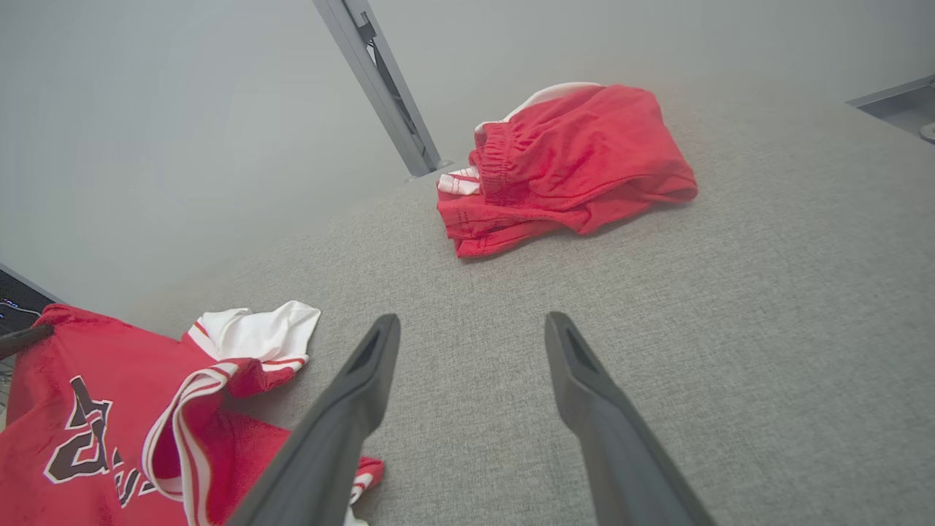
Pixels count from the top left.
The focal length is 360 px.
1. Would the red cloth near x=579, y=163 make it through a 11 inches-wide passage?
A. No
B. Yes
B
